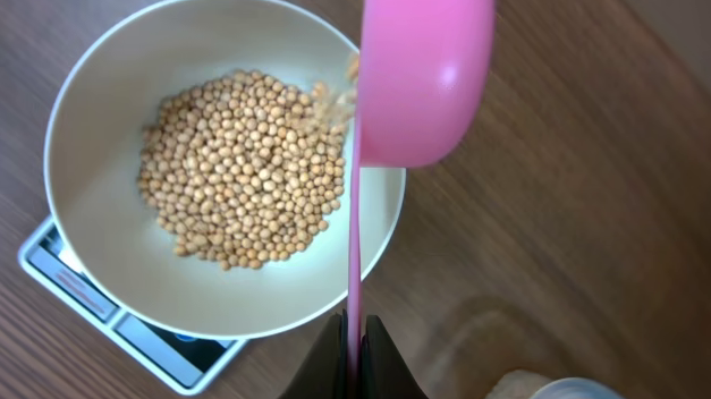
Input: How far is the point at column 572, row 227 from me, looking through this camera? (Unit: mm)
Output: About 317 millimetres.
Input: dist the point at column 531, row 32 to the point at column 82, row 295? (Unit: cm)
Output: ~40.1 centimetres
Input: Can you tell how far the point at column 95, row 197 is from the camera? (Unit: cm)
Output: 18.8 centimetres or so.
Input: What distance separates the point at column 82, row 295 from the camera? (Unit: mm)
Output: It's roughly 242 millimetres from the lens.
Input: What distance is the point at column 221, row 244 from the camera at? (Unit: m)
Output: 0.226 metres from the camera.
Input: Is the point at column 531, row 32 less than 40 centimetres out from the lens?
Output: Yep.
